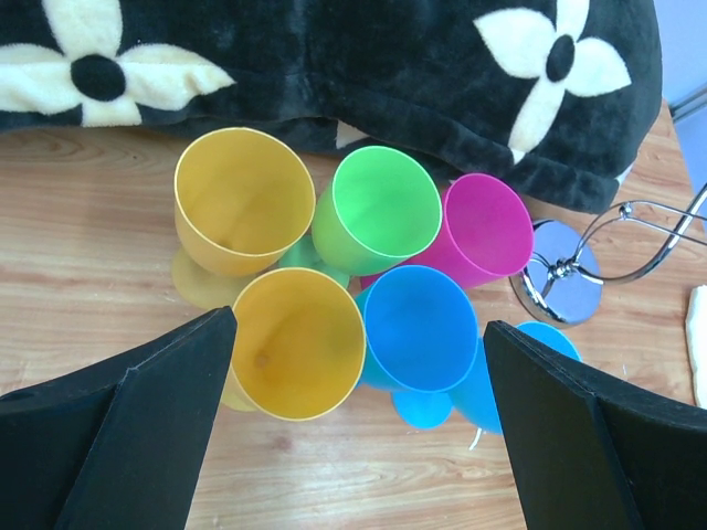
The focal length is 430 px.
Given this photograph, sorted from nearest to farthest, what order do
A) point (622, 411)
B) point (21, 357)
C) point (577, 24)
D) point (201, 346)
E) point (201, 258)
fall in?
point (622, 411), point (201, 346), point (201, 258), point (21, 357), point (577, 24)

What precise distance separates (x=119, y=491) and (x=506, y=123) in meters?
0.390

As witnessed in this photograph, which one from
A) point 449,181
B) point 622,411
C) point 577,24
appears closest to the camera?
point 622,411

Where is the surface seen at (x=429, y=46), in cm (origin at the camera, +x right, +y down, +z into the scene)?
(5.3, -17.0, 32.9)

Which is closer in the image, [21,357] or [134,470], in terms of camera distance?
[134,470]

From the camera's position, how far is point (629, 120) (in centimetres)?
40.8

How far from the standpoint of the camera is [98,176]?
0.382 meters

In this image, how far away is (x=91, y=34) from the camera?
0.264 metres

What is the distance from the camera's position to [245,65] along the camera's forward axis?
30.6cm

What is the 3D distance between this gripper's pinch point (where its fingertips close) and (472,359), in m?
0.158

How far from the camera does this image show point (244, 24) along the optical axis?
0.290 metres

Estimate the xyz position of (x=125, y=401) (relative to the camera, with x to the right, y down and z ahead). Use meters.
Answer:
(-0.045, 0.025, 0.081)

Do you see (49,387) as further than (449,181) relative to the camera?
No

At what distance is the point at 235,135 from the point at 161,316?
186 mm

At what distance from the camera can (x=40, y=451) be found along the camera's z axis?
0.060 m

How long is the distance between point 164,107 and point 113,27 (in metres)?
0.054

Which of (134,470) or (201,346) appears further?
(201,346)

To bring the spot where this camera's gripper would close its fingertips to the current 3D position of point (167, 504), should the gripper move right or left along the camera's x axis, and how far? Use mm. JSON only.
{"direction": "left", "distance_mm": 45}

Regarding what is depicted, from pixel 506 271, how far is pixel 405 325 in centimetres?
9.0

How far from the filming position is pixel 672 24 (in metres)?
0.696

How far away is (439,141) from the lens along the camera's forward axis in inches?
15.19

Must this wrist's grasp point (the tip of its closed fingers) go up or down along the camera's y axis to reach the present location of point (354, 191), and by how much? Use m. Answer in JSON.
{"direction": "up", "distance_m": 0.081}

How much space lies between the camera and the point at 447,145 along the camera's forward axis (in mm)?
388

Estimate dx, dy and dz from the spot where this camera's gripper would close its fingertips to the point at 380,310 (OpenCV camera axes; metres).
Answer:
(0.017, 0.015, 0.198)

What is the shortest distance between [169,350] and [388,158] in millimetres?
242

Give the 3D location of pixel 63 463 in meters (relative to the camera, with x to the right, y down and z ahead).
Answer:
(-0.045, 0.030, 0.065)
